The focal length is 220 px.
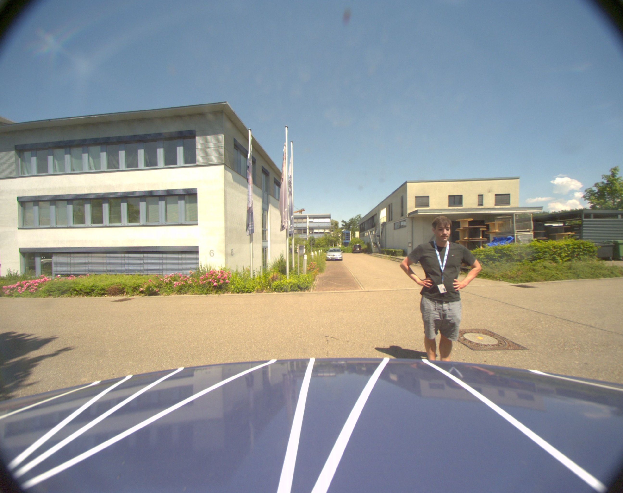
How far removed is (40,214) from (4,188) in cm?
286

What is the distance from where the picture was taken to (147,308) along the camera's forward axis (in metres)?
7.13

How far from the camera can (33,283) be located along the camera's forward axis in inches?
378

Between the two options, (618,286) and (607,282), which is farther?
(607,282)

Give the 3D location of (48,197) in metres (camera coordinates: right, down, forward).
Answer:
(-16.18, -3.17, 13.42)

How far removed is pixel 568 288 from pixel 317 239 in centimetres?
4423

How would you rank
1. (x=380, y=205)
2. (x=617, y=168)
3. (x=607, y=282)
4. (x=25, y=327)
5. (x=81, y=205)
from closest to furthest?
(x=25, y=327) < (x=607, y=282) < (x=81, y=205) < (x=617, y=168) < (x=380, y=205)

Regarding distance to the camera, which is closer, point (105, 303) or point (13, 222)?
point (105, 303)

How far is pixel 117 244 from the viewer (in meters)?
12.9

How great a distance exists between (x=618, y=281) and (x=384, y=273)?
28.6 feet

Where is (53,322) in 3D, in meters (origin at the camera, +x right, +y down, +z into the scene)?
(-7.01, 1.98, 5.91)

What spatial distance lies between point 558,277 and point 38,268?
98.3 feet

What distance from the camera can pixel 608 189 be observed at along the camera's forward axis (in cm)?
2093

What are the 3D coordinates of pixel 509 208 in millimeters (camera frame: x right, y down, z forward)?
(20267, -4125, 22498)

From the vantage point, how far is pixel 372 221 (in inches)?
1992

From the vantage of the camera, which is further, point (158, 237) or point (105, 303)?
point (158, 237)

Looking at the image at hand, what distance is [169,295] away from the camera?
8.49m

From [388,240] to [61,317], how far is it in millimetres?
35420

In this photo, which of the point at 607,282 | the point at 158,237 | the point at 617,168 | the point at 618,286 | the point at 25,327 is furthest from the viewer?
the point at 617,168

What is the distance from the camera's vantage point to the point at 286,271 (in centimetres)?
884

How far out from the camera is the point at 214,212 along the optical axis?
11.9m

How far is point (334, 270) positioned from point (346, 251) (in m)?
33.8

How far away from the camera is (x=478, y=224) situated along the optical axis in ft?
85.5
